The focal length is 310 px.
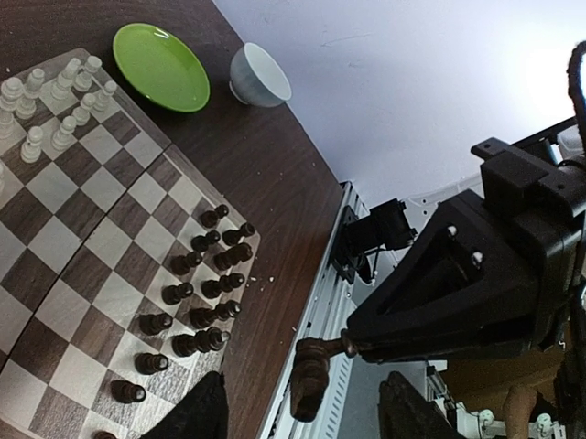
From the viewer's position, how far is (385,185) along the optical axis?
76.5 cm

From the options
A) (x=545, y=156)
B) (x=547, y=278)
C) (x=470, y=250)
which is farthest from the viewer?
(x=545, y=156)

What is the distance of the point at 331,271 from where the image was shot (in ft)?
1.68

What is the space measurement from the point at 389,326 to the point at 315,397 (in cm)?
4.1

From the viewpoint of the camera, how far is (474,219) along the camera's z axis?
119 mm

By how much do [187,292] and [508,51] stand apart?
76.5 centimetres

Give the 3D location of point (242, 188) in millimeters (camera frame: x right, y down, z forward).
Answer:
(-77, -51, 392)

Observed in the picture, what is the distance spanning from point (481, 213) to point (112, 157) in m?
0.26

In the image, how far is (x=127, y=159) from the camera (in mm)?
229

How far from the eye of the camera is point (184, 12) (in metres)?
0.43

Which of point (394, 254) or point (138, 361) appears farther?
point (394, 254)

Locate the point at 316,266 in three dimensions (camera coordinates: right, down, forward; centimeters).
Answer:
(2.3, 5.9, 47.6)

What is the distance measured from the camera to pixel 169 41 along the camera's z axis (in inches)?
13.64

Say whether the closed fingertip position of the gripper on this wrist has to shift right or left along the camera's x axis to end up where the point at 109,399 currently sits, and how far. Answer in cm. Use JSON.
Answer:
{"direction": "left", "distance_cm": 12.2}

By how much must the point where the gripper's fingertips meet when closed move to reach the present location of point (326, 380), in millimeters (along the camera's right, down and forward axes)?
(9, 6, 17)

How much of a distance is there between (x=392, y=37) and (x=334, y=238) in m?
0.46

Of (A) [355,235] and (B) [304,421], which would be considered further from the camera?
(A) [355,235]

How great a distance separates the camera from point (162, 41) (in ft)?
1.11

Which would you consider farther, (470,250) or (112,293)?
(112,293)

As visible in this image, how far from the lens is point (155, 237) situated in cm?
22.9

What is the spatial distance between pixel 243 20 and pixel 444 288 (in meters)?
0.74

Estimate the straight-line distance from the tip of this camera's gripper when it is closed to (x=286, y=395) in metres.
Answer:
0.26

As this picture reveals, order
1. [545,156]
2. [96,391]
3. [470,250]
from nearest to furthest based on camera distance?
[470,250], [96,391], [545,156]

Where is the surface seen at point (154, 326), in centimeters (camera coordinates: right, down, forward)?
(-9.9, 6.6, 18.4)

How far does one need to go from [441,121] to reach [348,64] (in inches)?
9.94

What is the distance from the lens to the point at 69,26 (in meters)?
0.23

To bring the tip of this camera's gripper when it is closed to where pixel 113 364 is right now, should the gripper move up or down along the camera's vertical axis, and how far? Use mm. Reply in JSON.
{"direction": "down", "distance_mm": 35}
